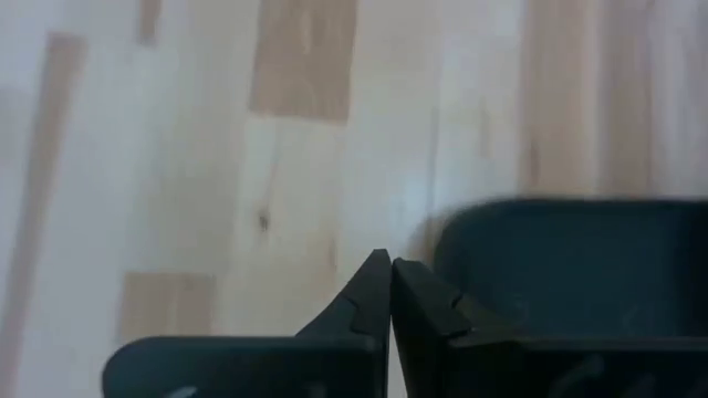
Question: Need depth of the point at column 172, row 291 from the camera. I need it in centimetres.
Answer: ~15.5 centimetres

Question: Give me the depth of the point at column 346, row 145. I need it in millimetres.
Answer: ~173 millimetres

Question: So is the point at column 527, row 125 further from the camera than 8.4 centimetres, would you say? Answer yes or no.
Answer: yes

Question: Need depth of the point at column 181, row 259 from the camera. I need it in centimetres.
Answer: ~15.7 centimetres

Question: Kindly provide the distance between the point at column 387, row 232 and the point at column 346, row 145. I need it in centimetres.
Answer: ~4.6 centimetres

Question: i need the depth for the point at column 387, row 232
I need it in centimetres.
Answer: ~17.1 centimetres

